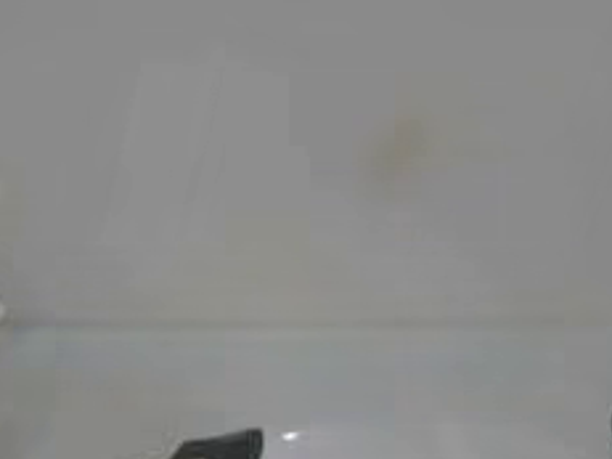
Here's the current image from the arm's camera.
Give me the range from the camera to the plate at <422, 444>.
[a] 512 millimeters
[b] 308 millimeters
a

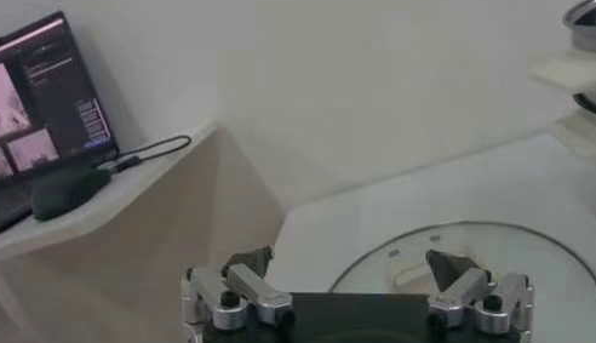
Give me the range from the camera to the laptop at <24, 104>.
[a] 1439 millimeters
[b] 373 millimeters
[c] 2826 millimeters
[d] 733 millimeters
d

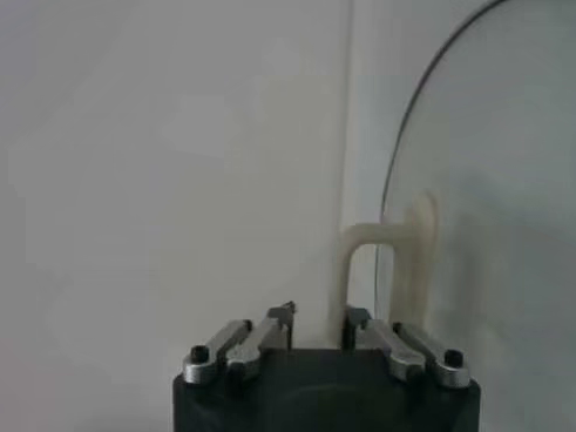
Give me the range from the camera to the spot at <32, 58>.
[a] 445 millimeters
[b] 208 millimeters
a

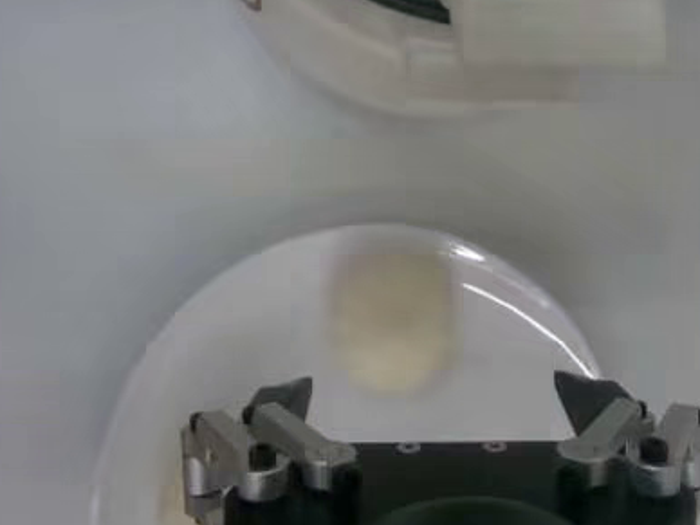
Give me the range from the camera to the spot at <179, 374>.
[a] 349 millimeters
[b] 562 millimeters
a

